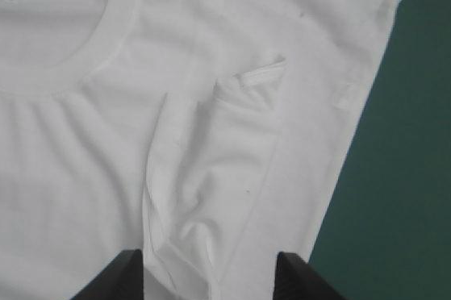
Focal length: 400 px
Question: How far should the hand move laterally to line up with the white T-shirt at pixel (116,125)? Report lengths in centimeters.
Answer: 6.4 centimeters to the left

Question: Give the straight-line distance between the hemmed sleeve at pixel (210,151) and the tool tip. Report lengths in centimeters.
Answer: Approx. 17.9 centimeters

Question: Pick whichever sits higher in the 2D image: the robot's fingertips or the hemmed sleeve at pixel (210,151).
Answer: The hemmed sleeve at pixel (210,151)

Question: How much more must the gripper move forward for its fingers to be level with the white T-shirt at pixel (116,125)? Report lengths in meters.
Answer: Approx. 0.175 meters

